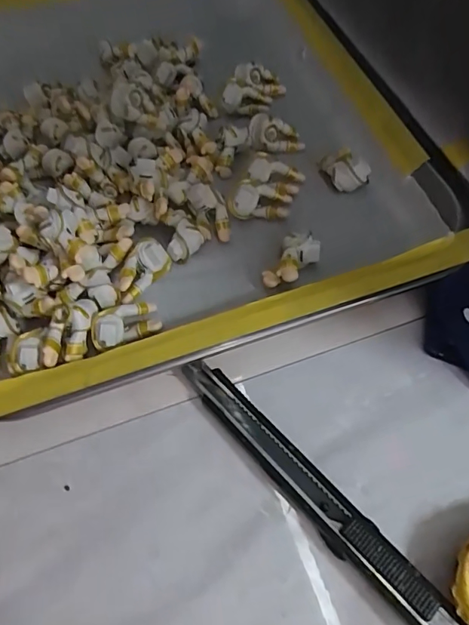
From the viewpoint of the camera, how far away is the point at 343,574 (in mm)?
170

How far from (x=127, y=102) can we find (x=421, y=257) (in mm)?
169

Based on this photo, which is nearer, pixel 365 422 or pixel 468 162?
pixel 365 422

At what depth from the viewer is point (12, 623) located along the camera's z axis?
6.26 inches

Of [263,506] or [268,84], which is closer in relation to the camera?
[263,506]

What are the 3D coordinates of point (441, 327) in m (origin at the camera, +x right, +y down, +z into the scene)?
(0.091, 0.006, 0.211)

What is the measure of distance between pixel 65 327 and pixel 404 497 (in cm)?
15.7

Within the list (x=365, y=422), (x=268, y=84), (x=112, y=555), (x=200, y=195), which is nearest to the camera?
(x=112, y=555)

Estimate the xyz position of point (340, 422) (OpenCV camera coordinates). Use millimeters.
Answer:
(44, 46, 196)

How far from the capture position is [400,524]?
18.0 cm

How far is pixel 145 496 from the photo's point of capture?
18.4 centimetres

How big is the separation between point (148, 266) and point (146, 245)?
10mm

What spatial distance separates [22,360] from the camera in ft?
0.628

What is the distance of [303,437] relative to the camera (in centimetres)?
19.4

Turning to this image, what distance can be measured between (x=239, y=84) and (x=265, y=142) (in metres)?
0.048

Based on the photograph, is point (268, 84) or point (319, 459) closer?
point (319, 459)

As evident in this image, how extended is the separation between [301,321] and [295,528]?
0.081m

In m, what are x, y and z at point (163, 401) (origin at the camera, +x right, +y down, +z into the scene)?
(-0.032, 0.039, 0.201)

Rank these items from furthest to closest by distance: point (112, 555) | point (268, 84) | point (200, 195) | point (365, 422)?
point (268, 84) > point (200, 195) > point (365, 422) > point (112, 555)

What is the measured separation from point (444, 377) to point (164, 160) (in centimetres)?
16.9

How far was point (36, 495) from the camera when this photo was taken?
0.594ft

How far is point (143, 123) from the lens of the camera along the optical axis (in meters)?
0.252

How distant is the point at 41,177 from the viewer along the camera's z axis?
0.258m
